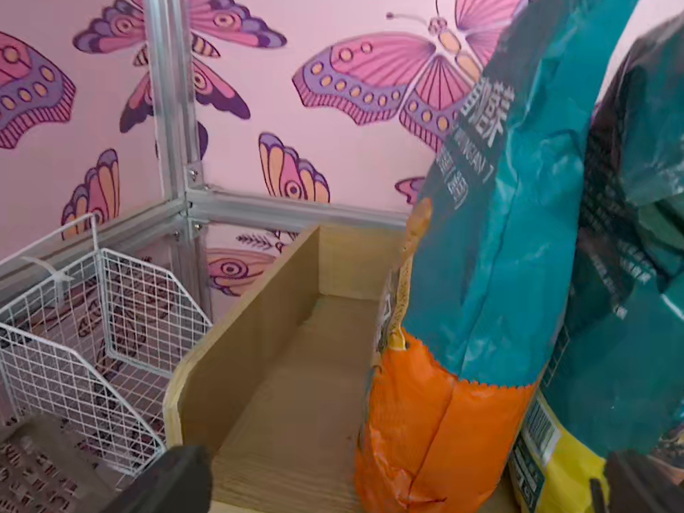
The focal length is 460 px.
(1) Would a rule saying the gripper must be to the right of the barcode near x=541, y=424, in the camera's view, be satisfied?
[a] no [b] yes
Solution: [a]
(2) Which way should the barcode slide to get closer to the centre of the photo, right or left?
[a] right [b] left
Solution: [b]
